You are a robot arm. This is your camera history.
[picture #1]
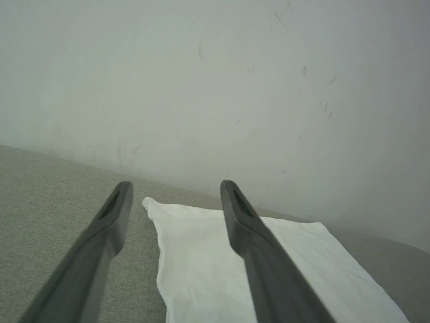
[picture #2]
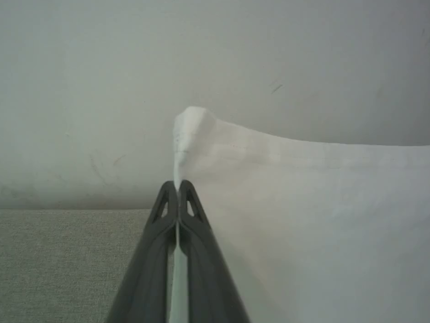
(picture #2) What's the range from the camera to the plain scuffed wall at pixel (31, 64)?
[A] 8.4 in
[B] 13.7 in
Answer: [A]
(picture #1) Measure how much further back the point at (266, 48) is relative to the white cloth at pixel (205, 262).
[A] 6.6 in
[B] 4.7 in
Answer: [A]
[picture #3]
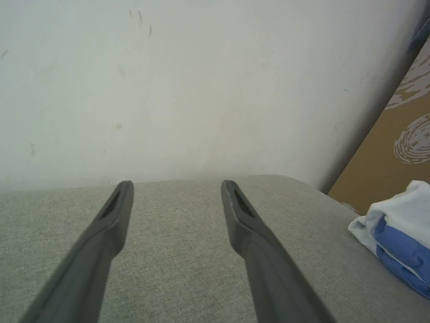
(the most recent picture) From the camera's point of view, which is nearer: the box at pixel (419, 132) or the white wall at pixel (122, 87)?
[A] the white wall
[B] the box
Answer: [A]
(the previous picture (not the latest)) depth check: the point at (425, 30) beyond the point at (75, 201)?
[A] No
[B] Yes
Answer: [A]
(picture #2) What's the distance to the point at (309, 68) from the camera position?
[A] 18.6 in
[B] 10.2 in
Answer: [B]
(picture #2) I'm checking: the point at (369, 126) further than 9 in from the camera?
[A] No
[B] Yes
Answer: [B]
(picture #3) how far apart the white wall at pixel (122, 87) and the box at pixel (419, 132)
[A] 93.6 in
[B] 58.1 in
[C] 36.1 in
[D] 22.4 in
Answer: [C]
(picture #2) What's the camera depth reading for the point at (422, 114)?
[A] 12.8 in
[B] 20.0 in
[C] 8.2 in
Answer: [A]
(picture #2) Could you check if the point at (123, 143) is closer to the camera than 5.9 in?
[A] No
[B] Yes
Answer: [A]
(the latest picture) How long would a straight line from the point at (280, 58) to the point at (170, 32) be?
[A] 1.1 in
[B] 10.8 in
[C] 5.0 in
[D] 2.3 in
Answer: [B]
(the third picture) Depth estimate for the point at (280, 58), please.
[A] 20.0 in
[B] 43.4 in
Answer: [A]
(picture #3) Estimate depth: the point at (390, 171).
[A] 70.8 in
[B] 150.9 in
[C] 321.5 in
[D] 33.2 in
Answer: [D]
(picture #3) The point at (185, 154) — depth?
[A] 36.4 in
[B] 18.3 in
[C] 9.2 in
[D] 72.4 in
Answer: [B]
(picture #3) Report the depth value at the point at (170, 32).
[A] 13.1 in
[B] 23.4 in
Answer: [A]
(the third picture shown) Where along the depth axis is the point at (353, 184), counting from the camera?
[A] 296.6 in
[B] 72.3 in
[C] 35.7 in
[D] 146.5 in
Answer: [C]
